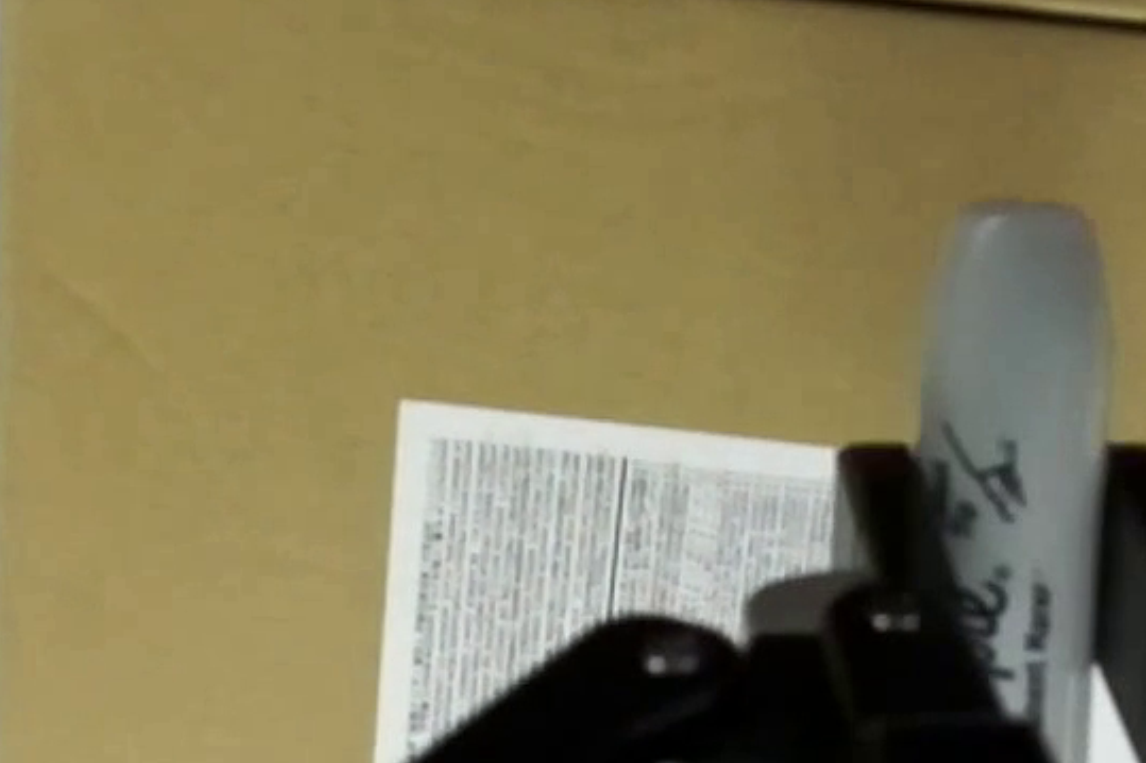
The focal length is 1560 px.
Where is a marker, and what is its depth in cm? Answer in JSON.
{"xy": [1023, 321], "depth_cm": 15.8}
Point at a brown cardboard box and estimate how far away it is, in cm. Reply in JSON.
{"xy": [456, 147], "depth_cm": 25.0}
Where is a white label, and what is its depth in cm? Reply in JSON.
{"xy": [579, 523], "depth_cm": 26.0}
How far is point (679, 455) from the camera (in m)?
0.258
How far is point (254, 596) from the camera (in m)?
0.263
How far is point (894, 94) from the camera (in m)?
0.247
